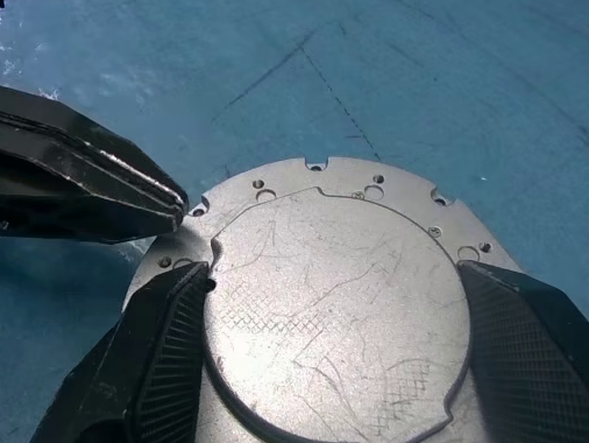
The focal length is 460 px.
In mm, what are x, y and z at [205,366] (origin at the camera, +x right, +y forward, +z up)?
(-18, 93, -30)

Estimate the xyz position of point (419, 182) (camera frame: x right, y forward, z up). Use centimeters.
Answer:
(3.4, 12.5, 1.0)

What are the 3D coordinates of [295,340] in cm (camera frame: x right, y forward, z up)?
(0.0, 9.3, -2.4)

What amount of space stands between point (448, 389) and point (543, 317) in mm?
24

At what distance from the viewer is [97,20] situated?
213 mm

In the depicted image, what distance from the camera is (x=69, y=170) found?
0.337 feet

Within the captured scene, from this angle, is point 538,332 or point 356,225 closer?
point 538,332

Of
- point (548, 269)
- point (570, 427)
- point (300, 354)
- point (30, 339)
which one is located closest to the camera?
point (570, 427)

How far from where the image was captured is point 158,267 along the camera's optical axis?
10.7cm

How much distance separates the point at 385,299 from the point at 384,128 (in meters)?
0.107

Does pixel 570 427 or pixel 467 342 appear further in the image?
pixel 467 342

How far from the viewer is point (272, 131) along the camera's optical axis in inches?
7.22

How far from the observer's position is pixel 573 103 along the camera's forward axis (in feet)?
0.677

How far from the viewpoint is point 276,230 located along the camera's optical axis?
0.359 feet

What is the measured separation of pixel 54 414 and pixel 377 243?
73mm

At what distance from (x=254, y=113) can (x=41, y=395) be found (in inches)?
4.90

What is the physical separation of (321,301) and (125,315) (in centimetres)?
4.1

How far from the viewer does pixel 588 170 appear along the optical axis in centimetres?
18.6

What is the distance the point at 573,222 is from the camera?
17.2 centimetres

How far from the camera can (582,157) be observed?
18.9 centimetres

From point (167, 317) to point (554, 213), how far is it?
15.3 cm

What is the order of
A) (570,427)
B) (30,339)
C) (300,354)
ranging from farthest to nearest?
1. (30,339)
2. (300,354)
3. (570,427)

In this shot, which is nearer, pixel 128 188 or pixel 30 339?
pixel 128 188
